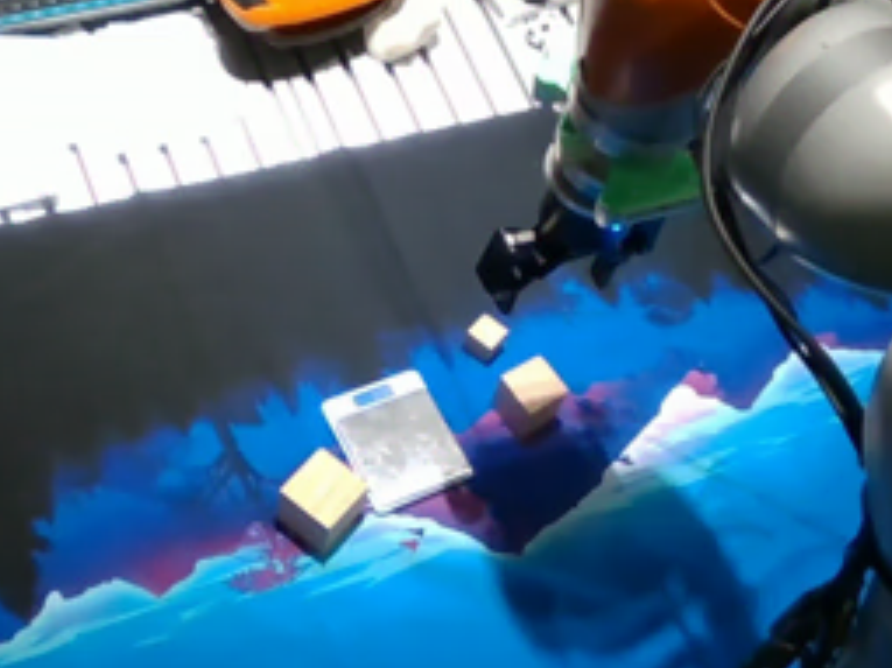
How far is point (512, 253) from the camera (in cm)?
123.6
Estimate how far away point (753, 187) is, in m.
0.898
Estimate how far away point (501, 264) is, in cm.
124.9
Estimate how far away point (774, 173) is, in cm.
87.3
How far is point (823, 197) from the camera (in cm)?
84.4
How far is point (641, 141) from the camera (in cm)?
109.2
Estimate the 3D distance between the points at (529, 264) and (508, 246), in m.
0.044
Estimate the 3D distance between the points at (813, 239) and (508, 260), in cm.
40.1
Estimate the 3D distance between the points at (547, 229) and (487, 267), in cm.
6.6
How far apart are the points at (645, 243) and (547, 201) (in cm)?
11.8
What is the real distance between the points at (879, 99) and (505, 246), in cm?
43.5
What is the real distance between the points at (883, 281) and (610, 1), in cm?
26.6
